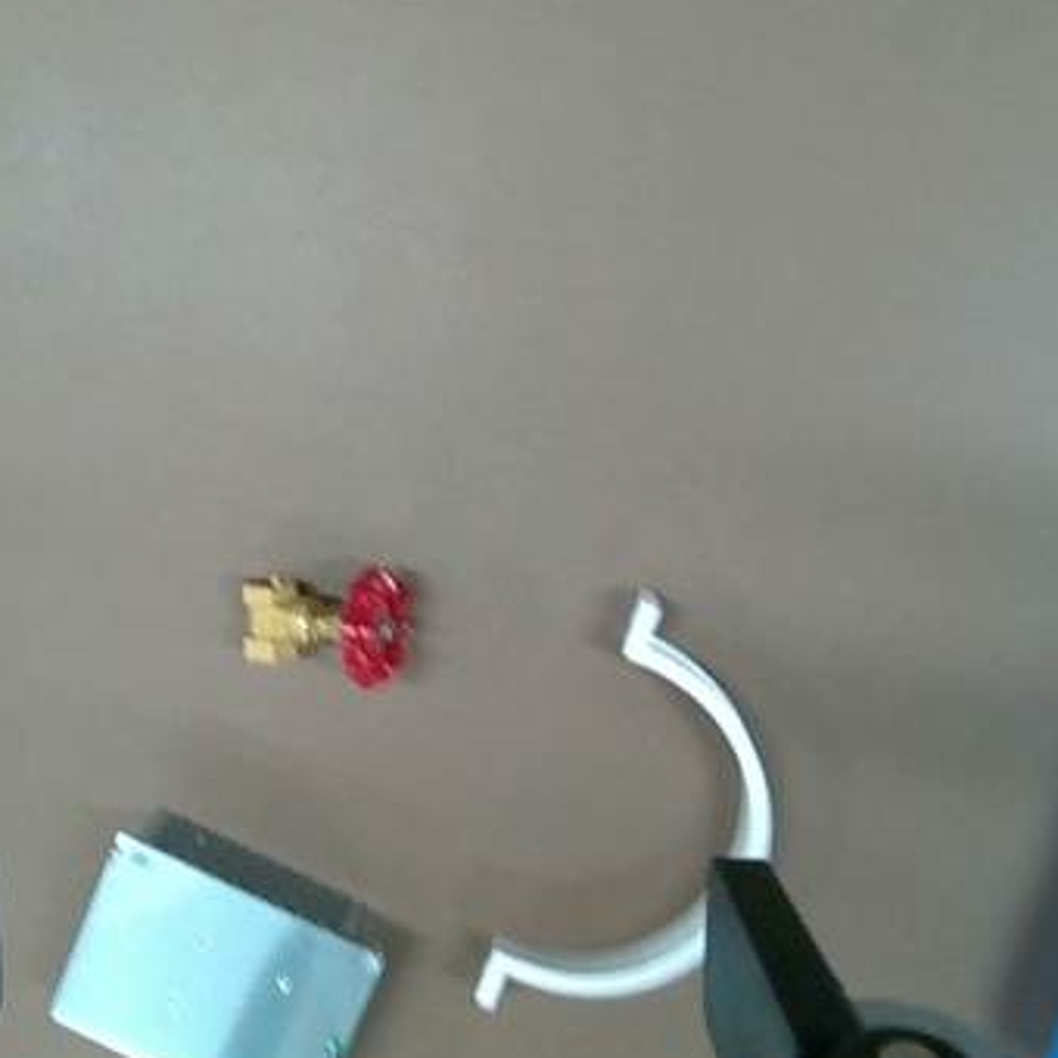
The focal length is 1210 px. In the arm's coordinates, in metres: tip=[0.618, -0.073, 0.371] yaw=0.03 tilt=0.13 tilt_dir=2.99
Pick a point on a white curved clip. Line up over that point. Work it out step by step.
White curved clip: at (627, 969)
Going straight down, the gripper lands at: (512, 551)
Offset right in the image: about 0.050 m
Offset up in the image: about -0.184 m
Image right, in the arm's axes = (cos(yaw), sin(yaw)) = (cos(0.03), sin(0.03)) = (1.000, 0.030)
Image up, in the arm's axes = (-sin(yaw), cos(yaw)) = (-0.030, 1.000)
Move = offset right * image right + offset up * image up = 0.050 * (1.000, 0.030) + (-0.184) * (-0.030, 1.000) = (0.056, -0.182) m
Goal = tip + move = (0.618, -0.073) + (0.056, -0.182) = (0.674, -0.255) m
Length of the move = sqrt(0.056^2 + (-0.182)^2) = 0.190 m
Lined up to begin with (within 0.02 m)? 0.190 >= 0.02, so no
